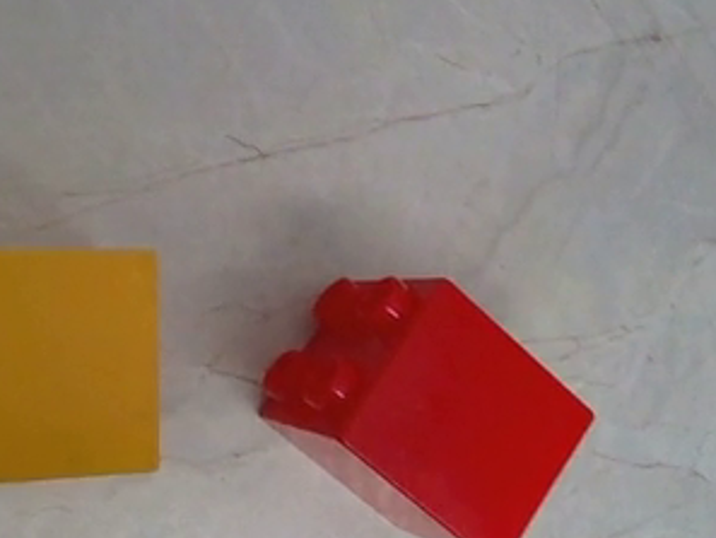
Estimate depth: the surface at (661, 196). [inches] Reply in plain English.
The range from the camera to the surface at (661, 196) is 8.6 inches.
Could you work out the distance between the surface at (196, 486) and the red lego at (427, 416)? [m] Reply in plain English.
The estimated distance from the red lego at (427, 416) to the surface at (196, 486) is 0.045 metres.
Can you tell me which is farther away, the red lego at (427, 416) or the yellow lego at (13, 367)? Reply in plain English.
Out of the red lego at (427, 416) and the yellow lego at (13, 367), the one further from the camera is the red lego.
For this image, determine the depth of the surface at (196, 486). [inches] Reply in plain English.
The surface at (196, 486) has a depth from the camera of 6.5 inches.
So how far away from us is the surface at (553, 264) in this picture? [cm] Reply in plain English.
The distance from the camera to the surface at (553, 264) is 20.5 centimetres.
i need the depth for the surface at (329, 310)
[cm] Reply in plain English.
From the lens, the surface at (329, 310) is about 17.0 centimetres away.
